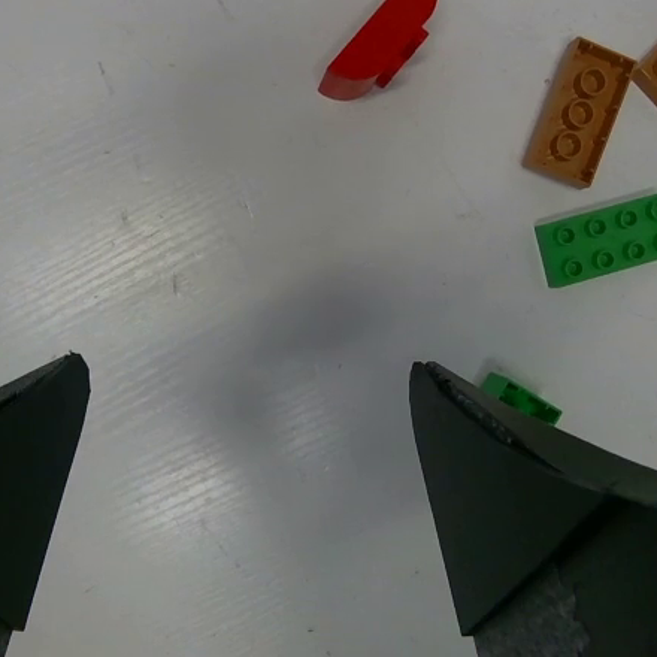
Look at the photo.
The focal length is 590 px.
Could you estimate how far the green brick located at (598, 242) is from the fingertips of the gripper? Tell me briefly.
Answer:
About 21.4 cm.
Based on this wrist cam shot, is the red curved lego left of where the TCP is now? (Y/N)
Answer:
N
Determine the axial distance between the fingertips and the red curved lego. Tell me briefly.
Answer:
The red curved lego: 16.2 cm.
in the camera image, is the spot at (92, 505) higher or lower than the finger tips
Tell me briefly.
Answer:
The spot at (92, 505) is lower in the camera image.
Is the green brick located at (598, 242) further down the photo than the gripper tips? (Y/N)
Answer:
N.
